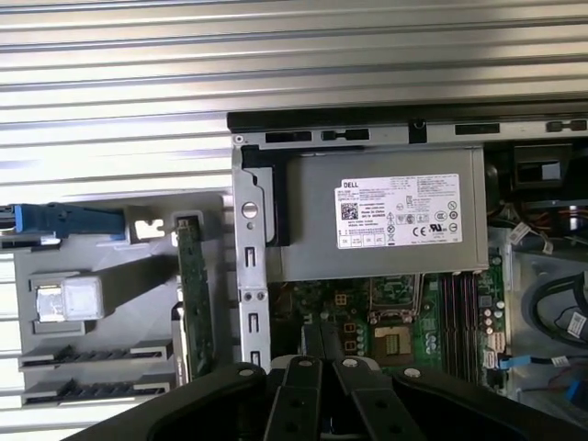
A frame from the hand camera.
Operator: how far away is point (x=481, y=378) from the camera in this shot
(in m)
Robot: Roughly 0.367 metres
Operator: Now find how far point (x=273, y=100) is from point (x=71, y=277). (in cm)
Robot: Roughly 24.9 centimetres
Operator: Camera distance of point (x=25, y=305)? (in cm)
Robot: Roughly 36.8 centimetres
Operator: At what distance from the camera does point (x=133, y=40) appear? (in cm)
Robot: Roughly 37.5 centimetres
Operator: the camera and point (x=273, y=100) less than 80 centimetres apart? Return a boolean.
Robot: True
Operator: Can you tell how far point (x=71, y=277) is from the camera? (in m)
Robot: Roughly 0.237 metres
